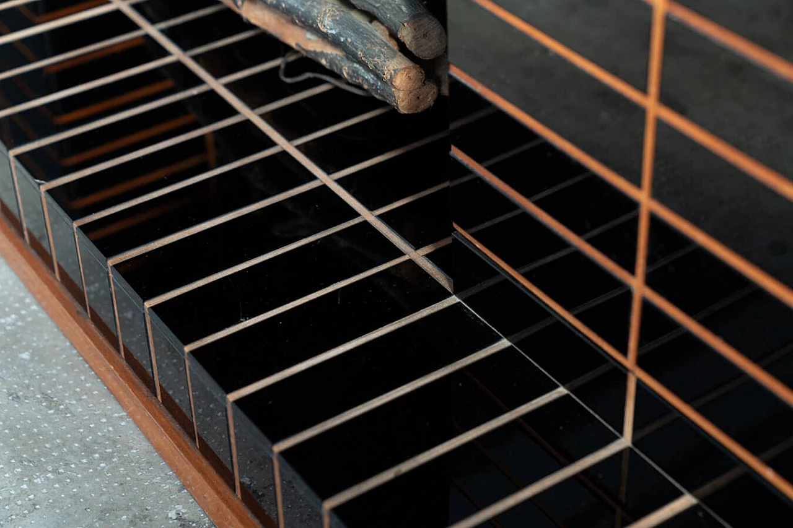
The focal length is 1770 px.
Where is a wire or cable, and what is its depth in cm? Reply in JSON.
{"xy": [316, 75], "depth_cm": 189.9}
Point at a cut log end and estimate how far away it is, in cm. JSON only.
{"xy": [424, 36], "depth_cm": 171.9}
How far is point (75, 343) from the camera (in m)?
1.83
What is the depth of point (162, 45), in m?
1.98
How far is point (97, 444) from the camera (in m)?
1.73
